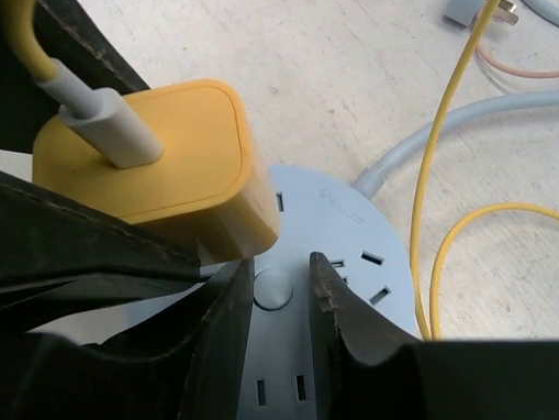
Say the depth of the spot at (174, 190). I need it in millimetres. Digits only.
78
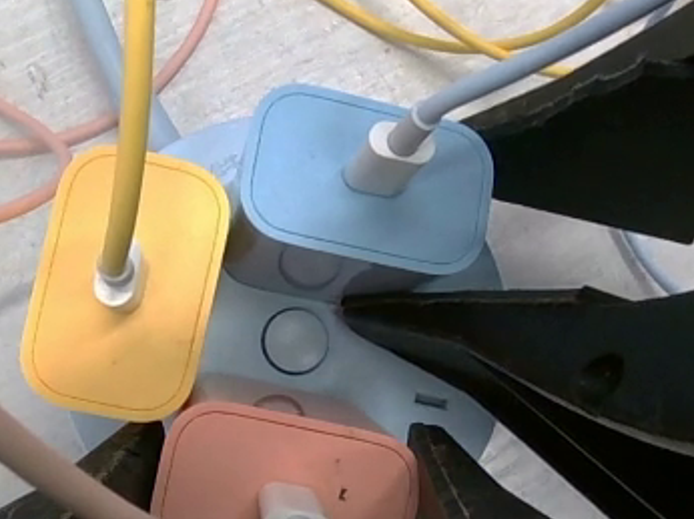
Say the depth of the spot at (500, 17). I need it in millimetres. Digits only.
221
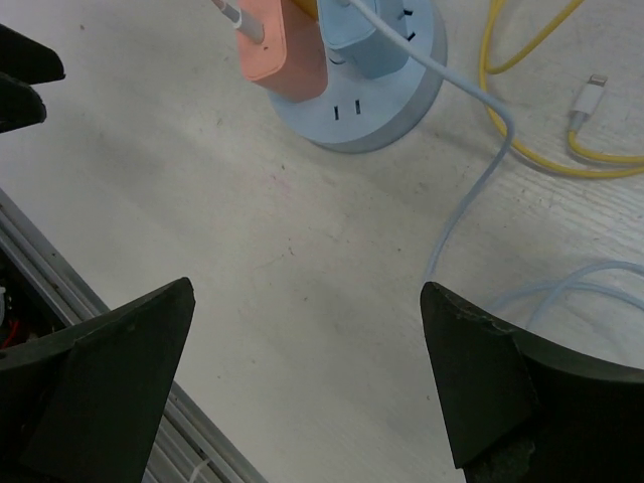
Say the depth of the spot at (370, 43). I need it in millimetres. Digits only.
165
